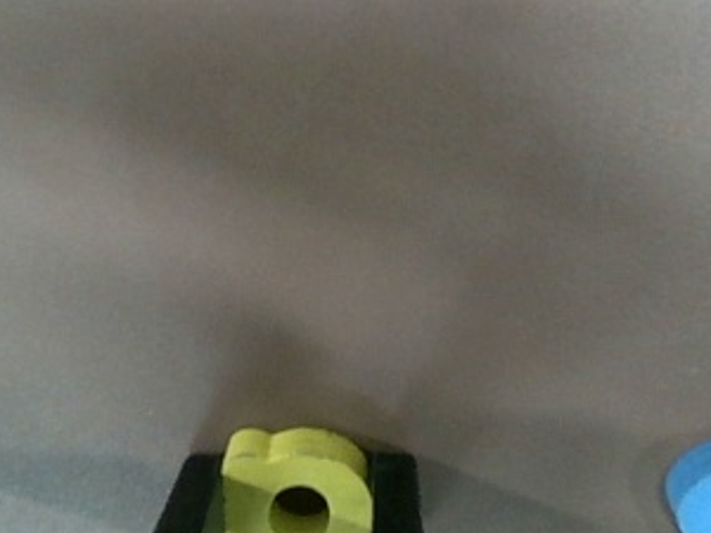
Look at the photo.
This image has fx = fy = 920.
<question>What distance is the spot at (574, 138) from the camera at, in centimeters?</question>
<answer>Around 13.4 cm.</answer>
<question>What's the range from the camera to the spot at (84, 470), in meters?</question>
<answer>The depth is 0.159 m.</answer>
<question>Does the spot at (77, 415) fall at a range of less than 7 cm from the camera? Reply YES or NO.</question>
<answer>NO</answer>
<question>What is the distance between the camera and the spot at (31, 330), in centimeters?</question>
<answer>It's roughly 14.7 cm from the lens.</answer>
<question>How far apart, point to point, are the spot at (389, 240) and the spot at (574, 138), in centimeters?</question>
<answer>It comes to 3.1 cm.</answer>
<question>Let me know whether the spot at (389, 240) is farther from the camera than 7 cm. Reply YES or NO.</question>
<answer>YES</answer>
